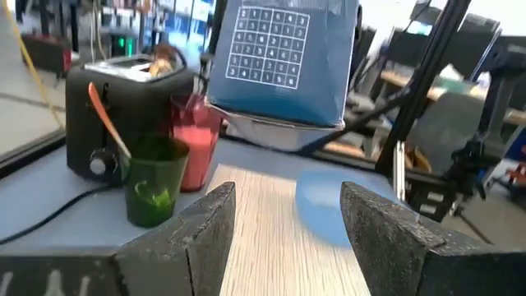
* **Vertical gripper aim correction toward the orange-handled spoon located at column 92, row 90 (wrist cam):** Up
* **the green cup located at column 152, row 171 left-right offset from the gripper axis:** 5.8 inches left
* **lateral correction for the orange-handled spoon located at column 92, row 90:** Left
* **the green cup located at column 152, row 171 forward distance from tips along the approach axis:** 7.7 inches
* **forward fingertip travel left to the orange-handled spoon located at column 92, row 90:** 8.0 inches
